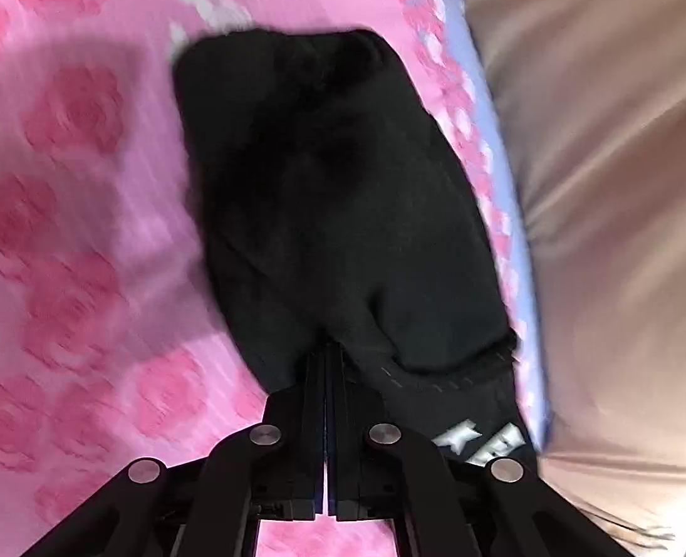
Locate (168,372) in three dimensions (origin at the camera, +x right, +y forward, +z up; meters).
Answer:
(-0.065, 0.131, -0.036)

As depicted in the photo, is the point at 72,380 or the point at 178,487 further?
the point at 72,380

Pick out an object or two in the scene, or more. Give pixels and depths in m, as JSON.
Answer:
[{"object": "pink rose-print sheet", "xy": [13, 153], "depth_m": 0.082}]

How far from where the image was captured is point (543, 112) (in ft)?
1.435

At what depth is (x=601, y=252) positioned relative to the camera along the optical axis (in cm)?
46.7

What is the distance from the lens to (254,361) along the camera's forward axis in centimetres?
14.6

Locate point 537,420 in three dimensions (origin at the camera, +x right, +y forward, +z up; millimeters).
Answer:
(421, 721, -310)

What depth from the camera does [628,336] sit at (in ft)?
1.564

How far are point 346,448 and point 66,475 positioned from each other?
4.03 inches

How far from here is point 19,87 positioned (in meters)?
0.079

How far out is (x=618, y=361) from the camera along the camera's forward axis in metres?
0.514

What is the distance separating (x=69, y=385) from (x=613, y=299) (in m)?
0.622

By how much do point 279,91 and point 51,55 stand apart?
0.304 feet

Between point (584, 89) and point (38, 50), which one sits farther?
point (584, 89)

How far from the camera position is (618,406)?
558 millimetres

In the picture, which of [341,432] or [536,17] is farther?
[536,17]

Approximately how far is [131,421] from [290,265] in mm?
82

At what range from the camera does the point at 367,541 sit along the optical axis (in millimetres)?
244
